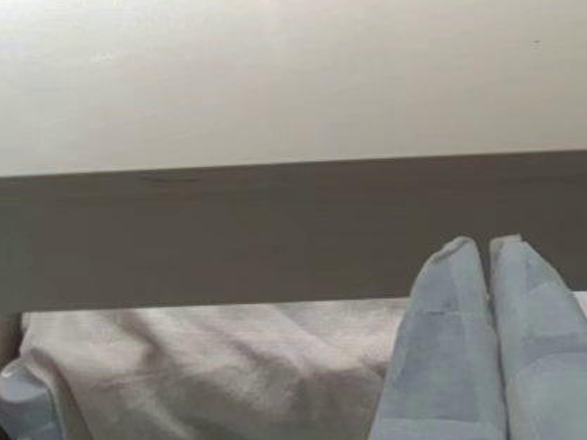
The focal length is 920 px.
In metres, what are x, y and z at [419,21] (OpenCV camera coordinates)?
(0.072, -0.110, 0.526)

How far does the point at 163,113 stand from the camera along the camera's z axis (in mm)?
495

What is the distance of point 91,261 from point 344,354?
31.5 centimetres

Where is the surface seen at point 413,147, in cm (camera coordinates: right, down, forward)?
(5.8, -3.4, 44.2)

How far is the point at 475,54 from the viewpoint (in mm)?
493

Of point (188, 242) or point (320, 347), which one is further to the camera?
point (320, 347)

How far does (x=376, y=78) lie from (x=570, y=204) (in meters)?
0.12

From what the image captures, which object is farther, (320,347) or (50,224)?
(320,347)

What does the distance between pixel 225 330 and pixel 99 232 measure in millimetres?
325

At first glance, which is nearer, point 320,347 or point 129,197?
point 129,197

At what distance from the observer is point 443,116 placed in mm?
456

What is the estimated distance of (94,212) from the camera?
485mm

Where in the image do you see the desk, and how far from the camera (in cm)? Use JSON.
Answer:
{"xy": [350, 85], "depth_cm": 49.0}

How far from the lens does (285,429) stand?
787mm

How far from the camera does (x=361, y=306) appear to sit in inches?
31.11

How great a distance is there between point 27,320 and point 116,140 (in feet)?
1.38

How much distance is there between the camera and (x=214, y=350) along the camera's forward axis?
0.80m

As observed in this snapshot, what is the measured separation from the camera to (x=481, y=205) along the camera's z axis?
0.45m
